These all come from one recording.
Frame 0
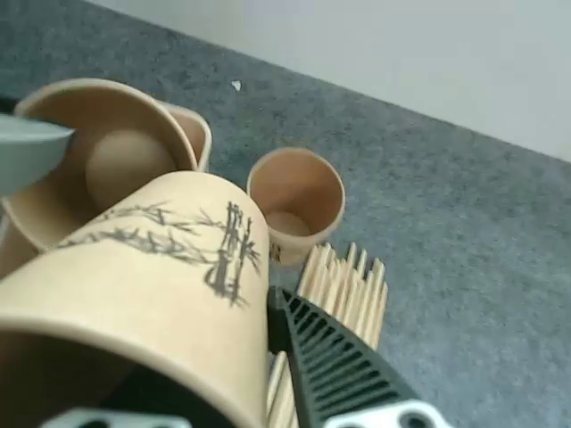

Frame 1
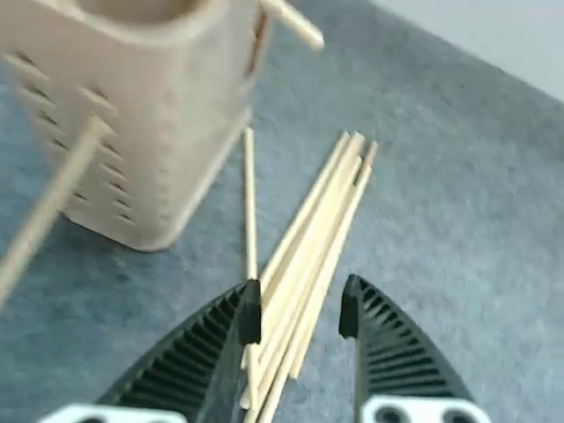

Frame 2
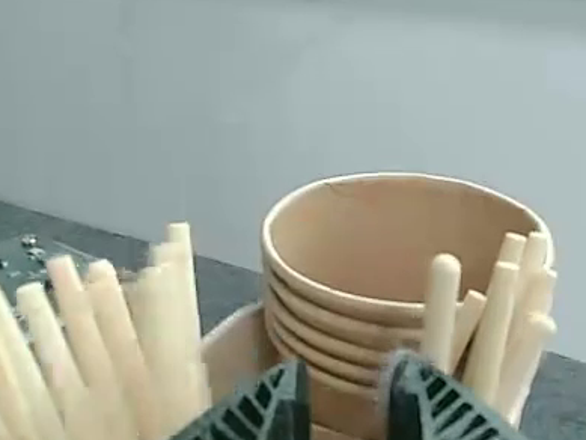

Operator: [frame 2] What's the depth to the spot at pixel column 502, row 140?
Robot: 17.4 inches
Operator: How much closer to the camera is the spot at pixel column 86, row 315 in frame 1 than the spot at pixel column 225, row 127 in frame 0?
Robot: 8.2 inches
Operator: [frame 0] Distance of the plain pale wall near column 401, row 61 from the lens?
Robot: 16.8 inches
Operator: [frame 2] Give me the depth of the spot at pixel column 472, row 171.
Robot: 18.2 inches
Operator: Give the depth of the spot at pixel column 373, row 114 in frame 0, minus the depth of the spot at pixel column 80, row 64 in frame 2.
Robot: -8.0 inches
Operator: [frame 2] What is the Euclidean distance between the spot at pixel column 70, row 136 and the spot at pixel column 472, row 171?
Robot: 16.3 inches
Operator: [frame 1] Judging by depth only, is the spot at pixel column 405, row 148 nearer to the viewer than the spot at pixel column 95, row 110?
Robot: no
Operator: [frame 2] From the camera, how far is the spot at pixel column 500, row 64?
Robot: 16.9 inches
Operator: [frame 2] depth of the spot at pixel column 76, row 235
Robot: 25.4 inches
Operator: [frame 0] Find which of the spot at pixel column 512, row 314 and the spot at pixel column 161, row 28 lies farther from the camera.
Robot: the spot at pixel column 161, row 28
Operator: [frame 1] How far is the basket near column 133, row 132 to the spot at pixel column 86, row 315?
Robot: 4.4 inches
